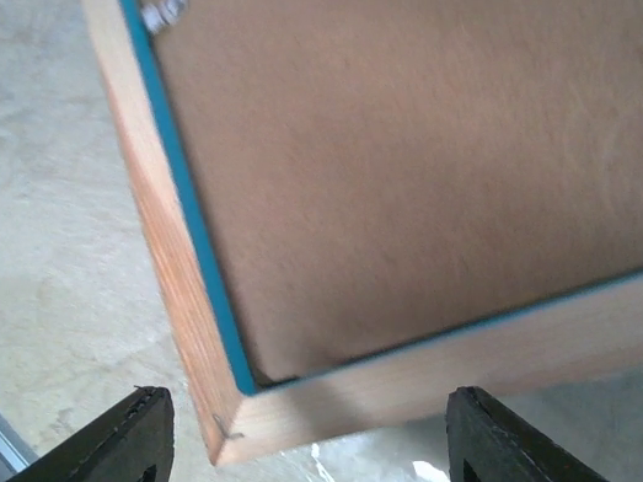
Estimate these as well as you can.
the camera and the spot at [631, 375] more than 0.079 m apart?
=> yes
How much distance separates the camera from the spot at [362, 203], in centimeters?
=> 12.4
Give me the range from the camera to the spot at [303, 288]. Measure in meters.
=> 0.129
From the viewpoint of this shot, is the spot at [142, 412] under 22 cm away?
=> yes
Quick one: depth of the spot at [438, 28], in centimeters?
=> 12.0
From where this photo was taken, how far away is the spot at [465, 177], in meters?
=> 0.115
